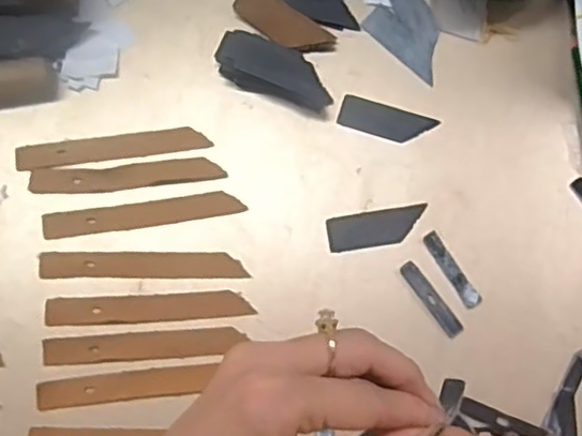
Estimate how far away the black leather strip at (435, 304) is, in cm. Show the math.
Opposite edges: (403, 264), (458, 335)
Physical size ≈ 5.6 cm
Size in the image = √((458 - 403)² + (335 - 264)²) = 90 px
Focal length ≈ 670 px
Depth = focal length · physical size / size in the image = 670 · 5.6 / 90 = 41.7 cm
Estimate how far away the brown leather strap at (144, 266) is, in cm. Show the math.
Opposite edges: (39, 265), (242, 265)
Physical size ≈ 12.9 cm
Size in the image = 242 - 39 = 203 px
Depth = focal length · physical size / size in the image = 670 · 12.9 / 203 = 42.6 cm
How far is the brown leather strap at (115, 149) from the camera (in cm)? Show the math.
Opposite edges: (15, 160), (205, 136)
Physical size ≈ 12.8 cm
Size in the image = √((205 - 15)² + (160 - 136)²) = 192 px
Depth = focal length · physical size / size in the image = 670 · 12.8 / 192 = 44.7 cm
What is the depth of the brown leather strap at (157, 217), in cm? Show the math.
Opposite edges: (42, 228), (241, 202)
Physical size ≈ 13.0 cm
Size in the image = √((241 - 42)² + (228 - 202)²) = 201 px
Depth = focal length · physical size / size in the image = 670 · 13.0 / 201 = 43.3 cm
